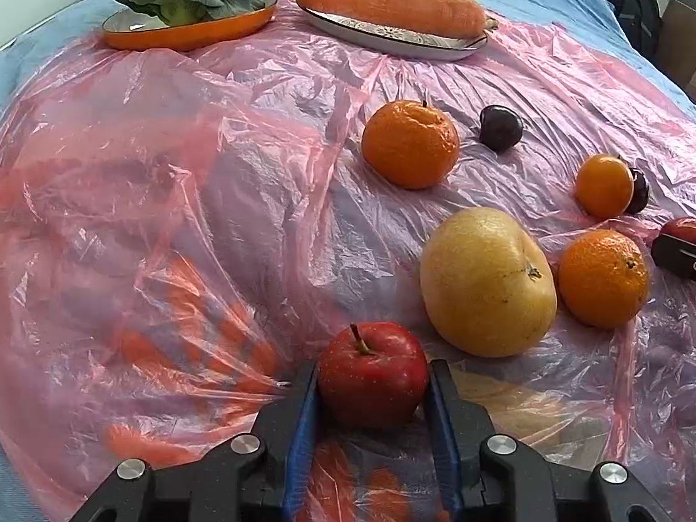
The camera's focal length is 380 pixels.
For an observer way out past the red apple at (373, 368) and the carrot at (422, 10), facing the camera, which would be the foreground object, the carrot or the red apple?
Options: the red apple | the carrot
the carrot

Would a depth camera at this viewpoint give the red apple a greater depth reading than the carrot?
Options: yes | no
no

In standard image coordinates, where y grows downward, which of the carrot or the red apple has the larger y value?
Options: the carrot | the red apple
the red apple

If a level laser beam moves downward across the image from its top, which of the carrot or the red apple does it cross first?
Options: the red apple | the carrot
the carrot

